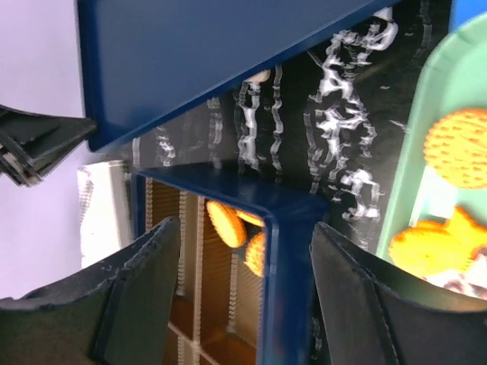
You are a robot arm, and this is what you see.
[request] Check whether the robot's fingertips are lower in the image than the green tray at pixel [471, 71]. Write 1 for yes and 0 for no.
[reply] 1.
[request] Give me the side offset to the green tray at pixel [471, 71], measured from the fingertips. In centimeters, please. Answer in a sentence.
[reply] Lining my fingers up with the green tray at pixel [471, 71] takes a sideways move of 13.5 cm right.
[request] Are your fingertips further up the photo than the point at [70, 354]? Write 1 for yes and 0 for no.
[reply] 1.
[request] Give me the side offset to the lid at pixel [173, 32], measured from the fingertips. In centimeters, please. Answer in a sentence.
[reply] Lining my fingers up with the lid at pixel [173, 32] takes a sideways move of 6.4 cm left.
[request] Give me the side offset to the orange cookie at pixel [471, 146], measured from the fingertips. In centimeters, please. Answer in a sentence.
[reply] Lining my fingers up with the orange cookie at pixel [471, 146] takes a sideways move of 13.3 cm right.
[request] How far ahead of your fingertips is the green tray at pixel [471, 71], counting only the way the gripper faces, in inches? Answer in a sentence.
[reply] Depth-wise, along the approach, the green tray at pixel [471, 71] lies in front of the fingers by 4.0 in.
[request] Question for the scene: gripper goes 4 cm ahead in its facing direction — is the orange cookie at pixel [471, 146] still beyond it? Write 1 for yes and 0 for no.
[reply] 1
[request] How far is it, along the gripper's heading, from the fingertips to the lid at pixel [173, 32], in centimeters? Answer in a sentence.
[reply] Ignoring sideways offset, the lid at pixel [173, 32] is ahead of the fingertips along the gripper's pointing direction by 23.3 cm.
